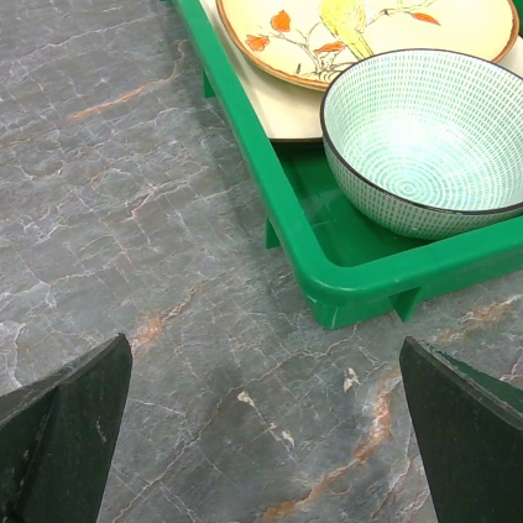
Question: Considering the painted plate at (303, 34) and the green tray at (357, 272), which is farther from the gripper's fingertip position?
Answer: the painted plate

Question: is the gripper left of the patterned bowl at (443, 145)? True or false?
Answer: true

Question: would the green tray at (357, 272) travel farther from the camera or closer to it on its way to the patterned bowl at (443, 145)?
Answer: farther

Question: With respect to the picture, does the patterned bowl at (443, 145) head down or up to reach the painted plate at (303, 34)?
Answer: up

